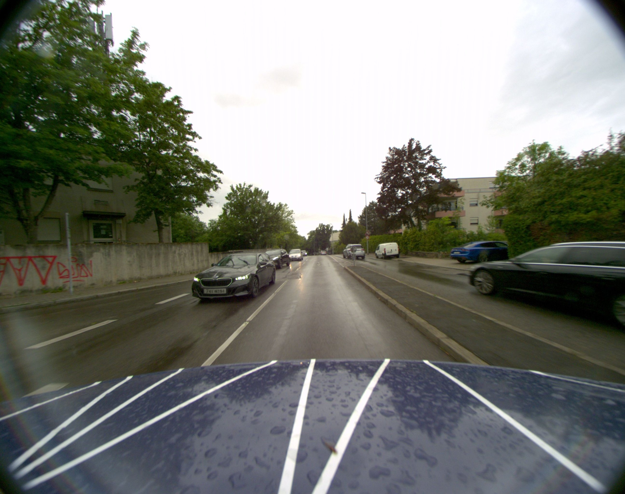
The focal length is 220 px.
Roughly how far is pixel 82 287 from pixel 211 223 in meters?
32.7

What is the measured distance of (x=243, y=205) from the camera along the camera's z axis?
37.1 metres

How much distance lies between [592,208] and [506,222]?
11.4 ft

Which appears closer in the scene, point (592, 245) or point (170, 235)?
point (592, 245)

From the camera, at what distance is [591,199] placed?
8446mm

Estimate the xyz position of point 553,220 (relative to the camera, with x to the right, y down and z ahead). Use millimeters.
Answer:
(10428, -1279, 9561)

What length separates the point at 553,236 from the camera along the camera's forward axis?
9769 millimetres

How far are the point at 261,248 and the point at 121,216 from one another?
27387 millimetres

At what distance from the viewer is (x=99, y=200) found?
15.5 meters

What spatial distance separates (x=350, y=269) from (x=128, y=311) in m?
10.8

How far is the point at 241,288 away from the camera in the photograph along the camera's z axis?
259 inches

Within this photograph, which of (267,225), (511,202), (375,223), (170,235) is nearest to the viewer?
(511,202)

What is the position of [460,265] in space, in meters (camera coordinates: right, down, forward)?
(9.62, 1.03, 14.43)

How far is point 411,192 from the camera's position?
26217 millimetres

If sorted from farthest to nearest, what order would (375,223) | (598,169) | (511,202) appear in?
(375,223), (511,202), (598,169)

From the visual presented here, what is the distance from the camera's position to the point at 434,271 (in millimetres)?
12472

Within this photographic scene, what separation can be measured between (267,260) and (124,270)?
775cm

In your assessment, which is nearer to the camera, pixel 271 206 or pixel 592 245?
pixel 592 245

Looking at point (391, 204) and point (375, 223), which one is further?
point (375, 223)

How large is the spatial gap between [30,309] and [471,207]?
41.6m

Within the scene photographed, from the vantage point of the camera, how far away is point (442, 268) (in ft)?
44.9

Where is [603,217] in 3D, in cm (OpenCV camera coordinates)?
(1050, -115, 796)

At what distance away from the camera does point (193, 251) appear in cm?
1554
